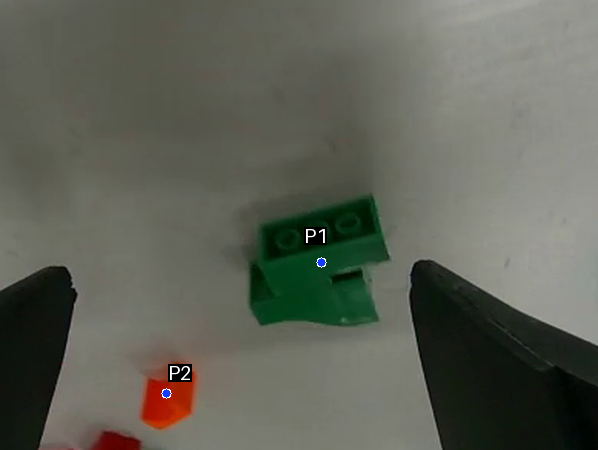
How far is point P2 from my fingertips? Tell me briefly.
7.7 cm from the fingertips.
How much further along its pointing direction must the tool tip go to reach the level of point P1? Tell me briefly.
Approx. 0.5 cm.
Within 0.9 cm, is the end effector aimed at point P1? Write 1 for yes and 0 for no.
0
